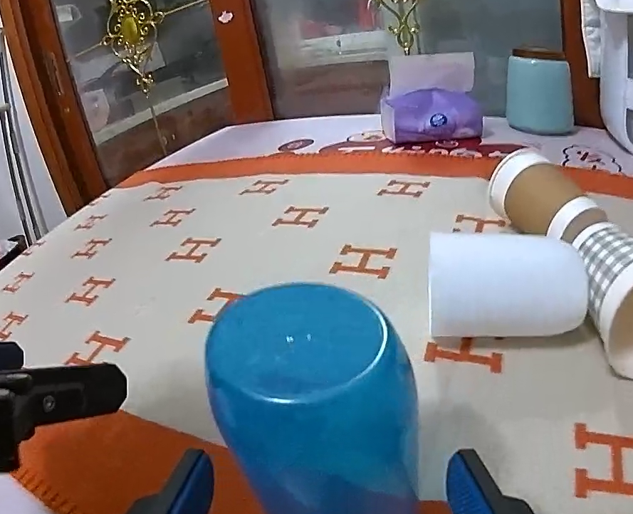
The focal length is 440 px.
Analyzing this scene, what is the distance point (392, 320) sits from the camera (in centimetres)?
27.0

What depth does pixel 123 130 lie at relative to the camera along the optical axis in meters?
1.210

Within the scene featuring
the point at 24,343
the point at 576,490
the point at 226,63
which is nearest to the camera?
the point at 576,490

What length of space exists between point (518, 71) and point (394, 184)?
0.324 metres

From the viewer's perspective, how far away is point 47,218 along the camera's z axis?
140.8cm

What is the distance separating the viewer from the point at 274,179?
54.5 cm

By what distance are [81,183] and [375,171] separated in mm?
1178

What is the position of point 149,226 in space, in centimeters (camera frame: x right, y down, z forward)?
(-20.0, -4.3, 49.8)

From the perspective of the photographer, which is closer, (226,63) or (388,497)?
(388,497)

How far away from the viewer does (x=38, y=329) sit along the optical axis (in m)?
0.345

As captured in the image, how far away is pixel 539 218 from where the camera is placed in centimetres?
28.9

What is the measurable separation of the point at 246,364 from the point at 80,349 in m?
0.260

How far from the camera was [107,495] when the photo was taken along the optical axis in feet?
0.603

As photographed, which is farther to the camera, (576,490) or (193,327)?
(193,327)

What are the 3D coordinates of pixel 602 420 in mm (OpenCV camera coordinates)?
(145, 75, 173)

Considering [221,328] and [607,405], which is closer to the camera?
[221,328]

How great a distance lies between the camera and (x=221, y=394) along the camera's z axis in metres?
0.110

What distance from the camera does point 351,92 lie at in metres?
0.848

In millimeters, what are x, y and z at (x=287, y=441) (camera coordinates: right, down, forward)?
(-7, 45, 100)

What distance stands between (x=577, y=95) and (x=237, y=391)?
78.0 cm

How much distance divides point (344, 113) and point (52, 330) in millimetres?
711

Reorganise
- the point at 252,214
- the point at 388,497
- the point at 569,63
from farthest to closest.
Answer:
the point at 569,63, the point at 252,214, the point at 388,497
